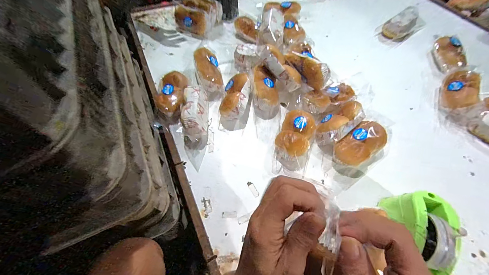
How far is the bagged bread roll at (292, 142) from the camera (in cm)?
49.9
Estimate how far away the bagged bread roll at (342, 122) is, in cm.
51.2
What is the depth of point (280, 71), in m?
0.541
